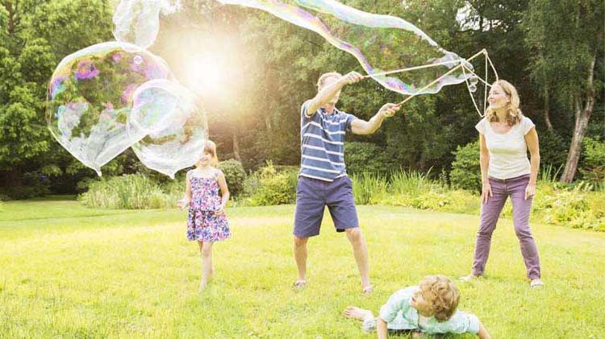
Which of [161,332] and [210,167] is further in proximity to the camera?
[210,167]

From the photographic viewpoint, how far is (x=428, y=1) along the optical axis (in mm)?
16891

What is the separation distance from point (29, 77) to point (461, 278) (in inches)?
729

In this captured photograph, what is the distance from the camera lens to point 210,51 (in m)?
24.5

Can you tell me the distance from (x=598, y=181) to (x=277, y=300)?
11809mm

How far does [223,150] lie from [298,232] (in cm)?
2193

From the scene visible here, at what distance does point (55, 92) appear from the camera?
5633 mm

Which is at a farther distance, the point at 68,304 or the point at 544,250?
the point at 544,250

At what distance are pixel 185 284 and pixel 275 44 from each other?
15.7 meters

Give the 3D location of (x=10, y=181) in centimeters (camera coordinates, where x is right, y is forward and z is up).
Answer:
(-1106, 1945, -46)

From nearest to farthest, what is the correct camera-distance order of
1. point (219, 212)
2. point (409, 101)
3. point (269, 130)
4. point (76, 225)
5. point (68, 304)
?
point (68, 304), point (219, 212), point (76, 225), point (409, 101), point (269, 130)

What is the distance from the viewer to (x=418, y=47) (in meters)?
4.59

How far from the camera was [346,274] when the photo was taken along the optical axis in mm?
4902

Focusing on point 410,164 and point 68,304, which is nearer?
point 68,304

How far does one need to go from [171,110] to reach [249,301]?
3186 millimetres

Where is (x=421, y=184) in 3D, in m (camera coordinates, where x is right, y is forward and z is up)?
(3.10, 13.35, -0.40)

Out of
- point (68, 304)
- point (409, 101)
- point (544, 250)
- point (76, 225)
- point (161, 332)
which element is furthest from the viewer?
point (409, 101)

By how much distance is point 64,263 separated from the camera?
220 inches

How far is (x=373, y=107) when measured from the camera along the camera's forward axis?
17.4 metres

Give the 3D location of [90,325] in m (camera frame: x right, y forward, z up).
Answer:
(-1.42, 3.45, -1.05)

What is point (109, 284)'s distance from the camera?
15.1 ft

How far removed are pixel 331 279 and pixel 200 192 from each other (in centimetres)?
147

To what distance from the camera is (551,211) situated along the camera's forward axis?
9633 millimetres
